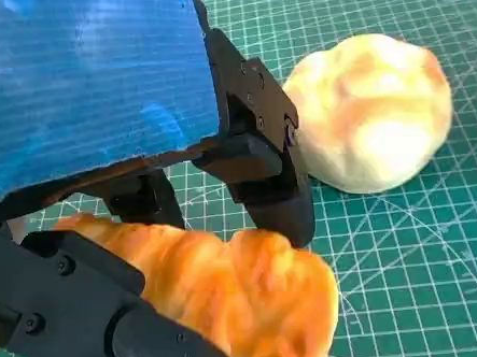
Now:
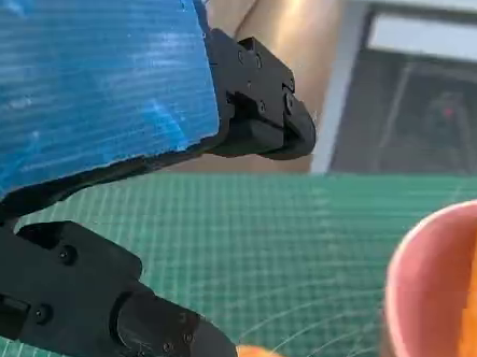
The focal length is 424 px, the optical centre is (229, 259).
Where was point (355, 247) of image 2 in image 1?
out of view
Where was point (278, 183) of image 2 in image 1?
out of view
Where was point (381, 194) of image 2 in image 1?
out of view
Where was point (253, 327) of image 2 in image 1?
hidden
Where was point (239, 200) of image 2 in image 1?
out of view
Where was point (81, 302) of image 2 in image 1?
on the gripper
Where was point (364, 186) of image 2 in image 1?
out of view
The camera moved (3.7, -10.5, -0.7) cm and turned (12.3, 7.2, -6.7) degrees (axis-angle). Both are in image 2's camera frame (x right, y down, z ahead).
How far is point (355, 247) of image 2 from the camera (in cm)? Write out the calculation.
Same point in image 1: out of view, so can't triangulate
Estimated depth: about 35.2 cm
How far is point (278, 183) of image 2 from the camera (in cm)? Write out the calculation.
Same point in image 1: out of view, so can't triangulate
Estimated depth: about 40.7 cm
